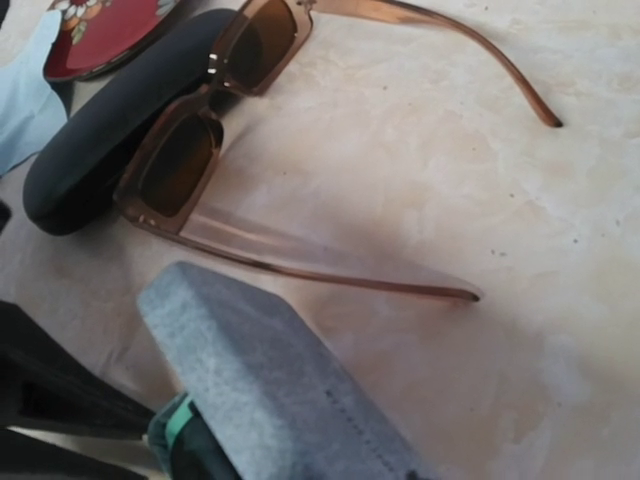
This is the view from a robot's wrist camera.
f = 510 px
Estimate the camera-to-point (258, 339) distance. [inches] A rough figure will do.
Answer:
5 inches
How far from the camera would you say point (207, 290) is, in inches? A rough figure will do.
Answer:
5 inches
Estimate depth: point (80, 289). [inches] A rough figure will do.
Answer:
10 inches
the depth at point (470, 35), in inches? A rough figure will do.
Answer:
9 inches
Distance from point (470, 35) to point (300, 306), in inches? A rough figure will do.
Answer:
6 inches
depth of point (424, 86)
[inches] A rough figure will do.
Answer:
9 inches
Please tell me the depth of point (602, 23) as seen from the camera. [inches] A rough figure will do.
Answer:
8 inches
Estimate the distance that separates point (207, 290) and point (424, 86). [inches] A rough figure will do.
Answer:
6 inches
